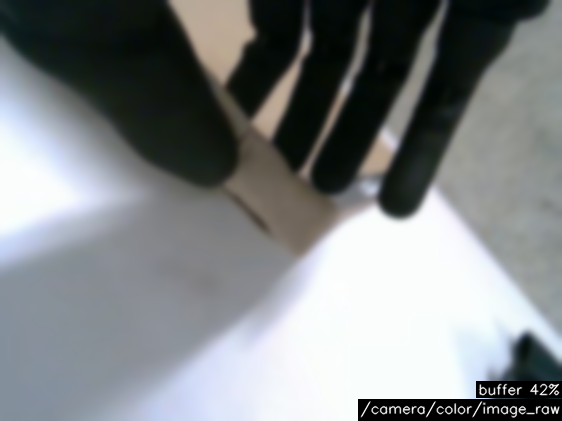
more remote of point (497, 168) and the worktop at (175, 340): point (497, 168)
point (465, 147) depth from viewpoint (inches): 22.5
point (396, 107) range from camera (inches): 23.8
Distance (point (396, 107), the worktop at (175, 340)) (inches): 21.4
